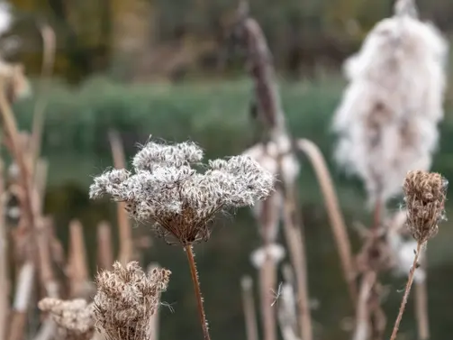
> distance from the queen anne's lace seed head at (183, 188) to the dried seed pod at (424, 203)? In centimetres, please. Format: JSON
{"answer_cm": 10.4}
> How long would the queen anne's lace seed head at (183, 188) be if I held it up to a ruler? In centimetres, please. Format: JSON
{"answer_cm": 7.6}
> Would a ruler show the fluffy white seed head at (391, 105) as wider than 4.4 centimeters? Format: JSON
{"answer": true}
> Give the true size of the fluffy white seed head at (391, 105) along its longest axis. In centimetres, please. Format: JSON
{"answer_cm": 13.9}
